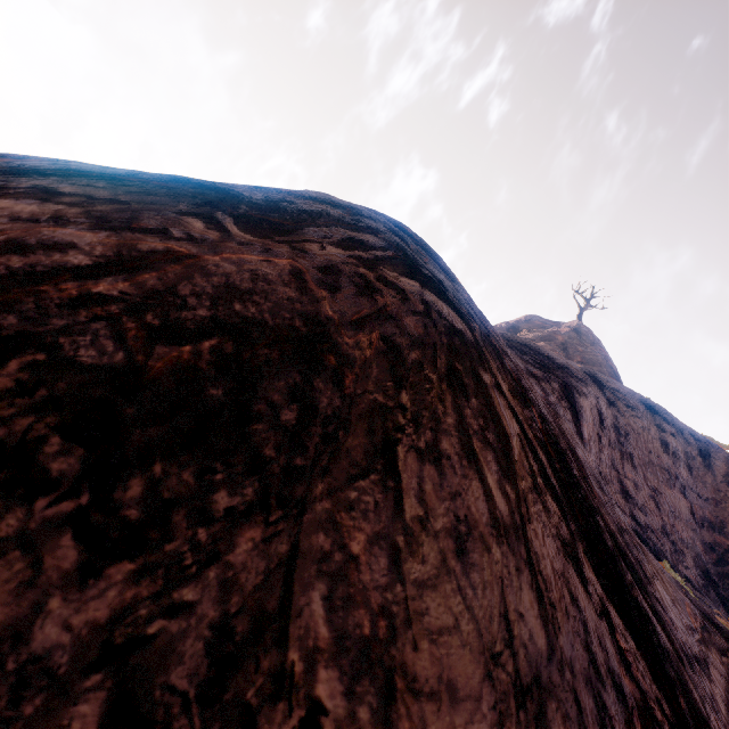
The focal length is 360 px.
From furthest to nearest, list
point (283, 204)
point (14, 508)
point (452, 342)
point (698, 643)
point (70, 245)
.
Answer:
point (698, 643) > point (283, 204) > point (452, 342) > point (70, 245) > point (14, 508)

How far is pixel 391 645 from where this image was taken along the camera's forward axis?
20.5 inches

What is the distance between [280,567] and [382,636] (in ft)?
0.59

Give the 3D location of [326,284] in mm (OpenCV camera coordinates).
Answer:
(-91, -192, 872)

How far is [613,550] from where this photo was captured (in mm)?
1278

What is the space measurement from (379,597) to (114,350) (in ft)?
1.81

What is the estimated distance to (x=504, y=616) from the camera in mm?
660

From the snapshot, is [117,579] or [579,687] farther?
[579,687]

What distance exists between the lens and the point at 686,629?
13.7 ft

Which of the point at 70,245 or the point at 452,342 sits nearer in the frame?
the point at 70,245

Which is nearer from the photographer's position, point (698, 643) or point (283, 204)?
point (283, 204)

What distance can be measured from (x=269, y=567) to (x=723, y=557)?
17421mm

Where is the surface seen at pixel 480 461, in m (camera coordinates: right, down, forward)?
(0.26, 0.22, 0.83)

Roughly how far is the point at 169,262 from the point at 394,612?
2.44 ft

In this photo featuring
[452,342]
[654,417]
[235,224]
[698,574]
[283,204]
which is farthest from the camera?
[654,417]

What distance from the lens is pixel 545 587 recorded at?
784 millimetres

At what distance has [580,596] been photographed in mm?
891

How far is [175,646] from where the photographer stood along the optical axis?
40cm

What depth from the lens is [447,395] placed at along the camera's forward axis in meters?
0.88

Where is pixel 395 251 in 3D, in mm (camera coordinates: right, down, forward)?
(110, -397, 1276)

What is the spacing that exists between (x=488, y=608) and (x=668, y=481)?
1519 centimetres

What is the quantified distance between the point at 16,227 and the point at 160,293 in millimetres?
307

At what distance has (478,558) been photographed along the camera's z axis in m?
0.69
